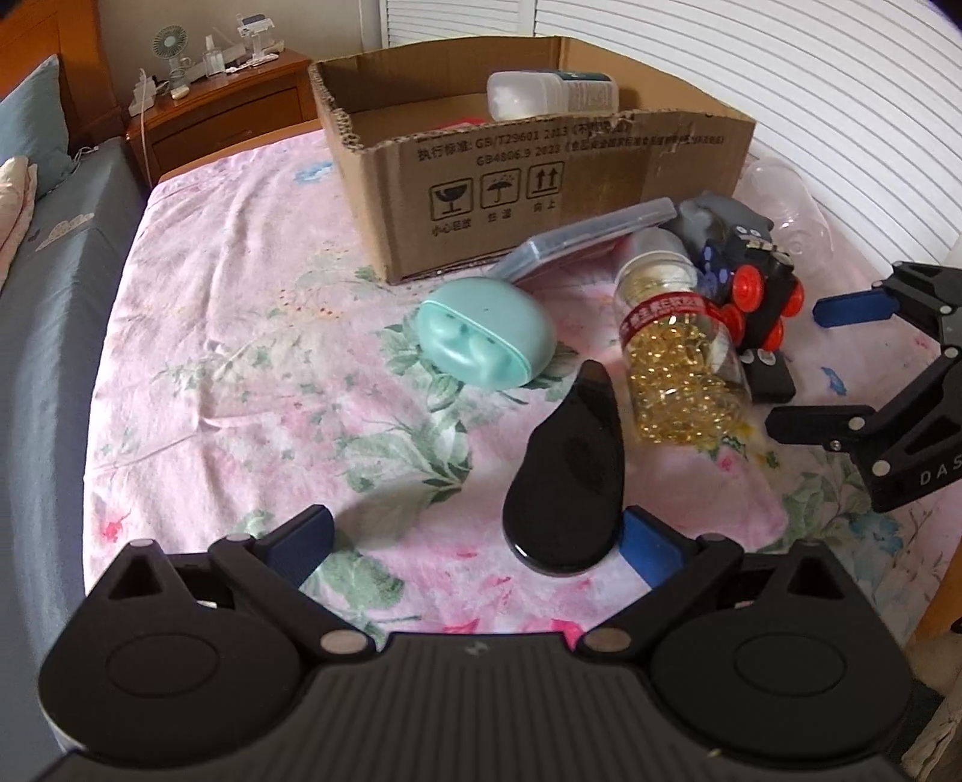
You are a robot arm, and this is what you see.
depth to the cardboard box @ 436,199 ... 182 millimetres
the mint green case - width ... 58 millimetres
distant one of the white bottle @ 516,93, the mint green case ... The white bottle
